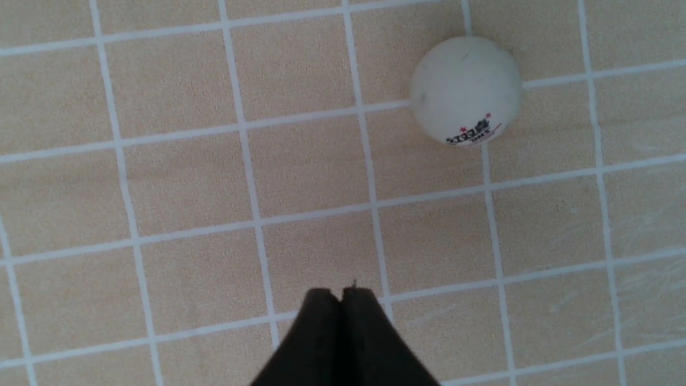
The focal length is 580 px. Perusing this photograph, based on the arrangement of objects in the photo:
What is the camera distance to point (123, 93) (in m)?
0.22

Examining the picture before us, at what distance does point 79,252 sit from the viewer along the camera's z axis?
22.3cm

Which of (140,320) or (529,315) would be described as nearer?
(140,320)

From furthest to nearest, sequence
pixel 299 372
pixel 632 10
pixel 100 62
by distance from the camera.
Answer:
1. pixel 632 10
2. pixel 100 62
3. pixel 299 372

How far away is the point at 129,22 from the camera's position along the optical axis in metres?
0.22

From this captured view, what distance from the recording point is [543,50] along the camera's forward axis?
24.0cm

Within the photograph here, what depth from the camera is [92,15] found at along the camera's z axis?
8.58 inches

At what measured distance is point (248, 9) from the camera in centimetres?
22.5

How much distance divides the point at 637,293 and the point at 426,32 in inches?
5.60

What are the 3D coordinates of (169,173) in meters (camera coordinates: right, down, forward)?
(-0.067, -0.007, 0.225)

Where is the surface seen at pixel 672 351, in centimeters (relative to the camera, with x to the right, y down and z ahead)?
(14.2, 6.8, 25.8)

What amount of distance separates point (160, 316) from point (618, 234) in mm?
191

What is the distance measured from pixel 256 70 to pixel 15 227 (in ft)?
0.36

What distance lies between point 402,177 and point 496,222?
44mm

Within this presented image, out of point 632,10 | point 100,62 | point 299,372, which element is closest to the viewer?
point 299,372

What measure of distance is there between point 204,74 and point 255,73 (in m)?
0.02

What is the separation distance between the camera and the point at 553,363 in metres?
0.25

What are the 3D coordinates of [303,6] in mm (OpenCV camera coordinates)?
(-15, -73, 227)

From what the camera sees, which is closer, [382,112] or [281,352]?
[281,352]

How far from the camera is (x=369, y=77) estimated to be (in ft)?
0.76

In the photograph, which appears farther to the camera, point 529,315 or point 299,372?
point 529,315

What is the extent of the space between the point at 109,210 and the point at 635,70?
21.9 cm

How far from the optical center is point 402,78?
0.768 feet
